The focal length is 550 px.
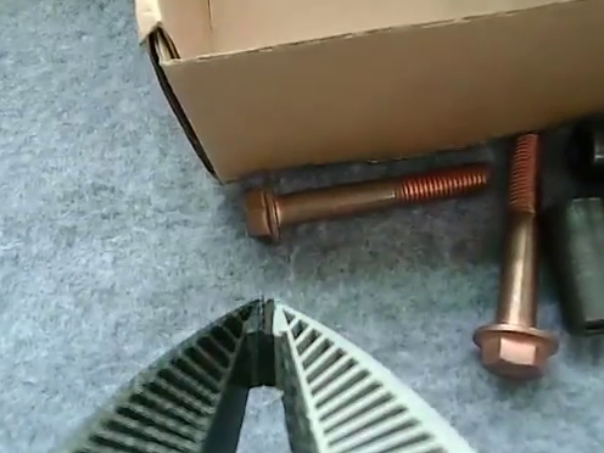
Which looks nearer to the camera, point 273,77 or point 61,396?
point 273,77

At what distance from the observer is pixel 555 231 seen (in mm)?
143

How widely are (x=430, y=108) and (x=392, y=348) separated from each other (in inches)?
2.50

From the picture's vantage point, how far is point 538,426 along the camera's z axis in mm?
137

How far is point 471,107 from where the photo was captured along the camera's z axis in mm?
146

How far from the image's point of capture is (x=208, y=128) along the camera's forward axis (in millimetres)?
134

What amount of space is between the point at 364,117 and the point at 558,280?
0.065 meters

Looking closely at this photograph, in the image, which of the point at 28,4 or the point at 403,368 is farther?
the point at 28,4

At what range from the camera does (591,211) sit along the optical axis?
14.1 centimetres

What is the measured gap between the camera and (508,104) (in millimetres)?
148

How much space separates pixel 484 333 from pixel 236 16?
126 mm

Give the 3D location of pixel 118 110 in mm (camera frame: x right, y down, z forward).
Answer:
(-61, -38, 181)

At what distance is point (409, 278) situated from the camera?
153 millimetres

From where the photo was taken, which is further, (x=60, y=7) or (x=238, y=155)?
(x=60, y=7)

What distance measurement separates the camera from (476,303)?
0.150 metres

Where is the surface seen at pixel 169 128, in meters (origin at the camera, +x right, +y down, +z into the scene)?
(-0.043, -0.032, 0.177)

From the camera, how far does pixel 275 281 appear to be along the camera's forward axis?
0.155 metres

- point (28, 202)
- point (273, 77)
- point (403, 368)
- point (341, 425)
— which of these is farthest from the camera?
point (28, 202)

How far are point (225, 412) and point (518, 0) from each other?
0.160 m

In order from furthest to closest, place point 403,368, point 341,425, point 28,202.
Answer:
point 28,202, point 403,368, point 341,425

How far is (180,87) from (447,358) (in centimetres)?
9.4

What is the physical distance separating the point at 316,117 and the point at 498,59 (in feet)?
0.145

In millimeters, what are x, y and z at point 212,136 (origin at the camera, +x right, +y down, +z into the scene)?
(-23, -23, 139)
